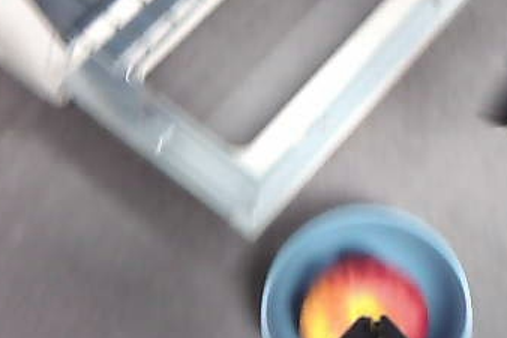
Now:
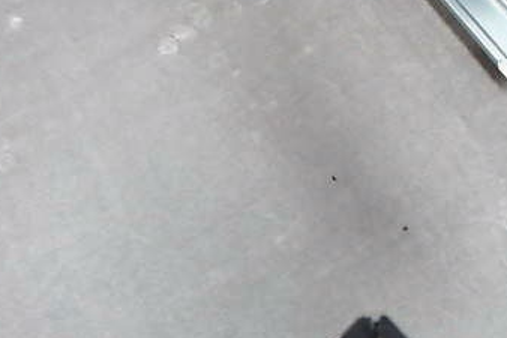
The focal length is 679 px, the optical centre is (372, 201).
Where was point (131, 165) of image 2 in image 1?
out of view
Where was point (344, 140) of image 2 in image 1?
[90, 327]
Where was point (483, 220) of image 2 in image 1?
out of view
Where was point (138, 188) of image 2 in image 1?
out of view
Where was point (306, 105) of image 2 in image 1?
[37, 299]
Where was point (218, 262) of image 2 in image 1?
out of view
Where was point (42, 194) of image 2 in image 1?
out of view
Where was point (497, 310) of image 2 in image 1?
out of view
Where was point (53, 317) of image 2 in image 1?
out of view
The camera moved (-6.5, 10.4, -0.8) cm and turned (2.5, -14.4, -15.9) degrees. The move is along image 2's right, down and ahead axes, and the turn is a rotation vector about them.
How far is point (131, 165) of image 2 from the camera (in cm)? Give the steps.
Same point in image 1: out of view, so can't triangulate
Depth ≈ 48.0 cm
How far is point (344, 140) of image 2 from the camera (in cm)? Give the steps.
Same point in image 1: (90, 327)
Lens distortion: small
With the camera's turn undone = (90, 327) rotated by (-2.5, 14.4, 15.9) degrees = (246, 293)
Parallax in y = 293 − 140 = 153 px
Pixels from centre = 293 − 201 = 92 px
Depth = (focal length × move down − pixels from centre × move ahead) / parallax = (679 × 10.4 − 92 × (-0.8)) / 153 = (7061.6 − (-73.6)) / 153 = 7135.2 / 153 = 46.6 cm
